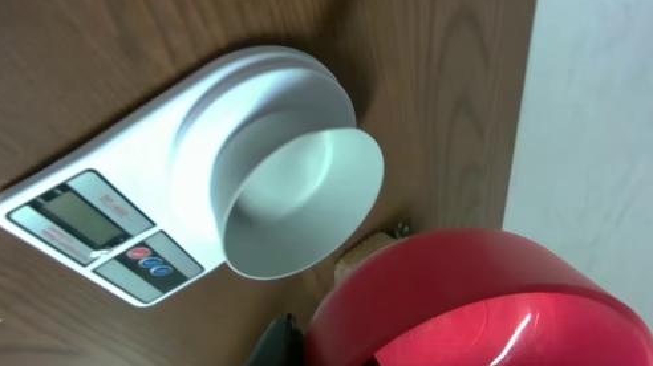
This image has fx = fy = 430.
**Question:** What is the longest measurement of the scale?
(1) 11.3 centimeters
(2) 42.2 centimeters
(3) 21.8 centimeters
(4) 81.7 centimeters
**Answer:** 3

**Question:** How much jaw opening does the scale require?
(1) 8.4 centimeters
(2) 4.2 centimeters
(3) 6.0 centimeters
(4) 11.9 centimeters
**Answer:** 4

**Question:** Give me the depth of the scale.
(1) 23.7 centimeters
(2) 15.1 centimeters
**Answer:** 1

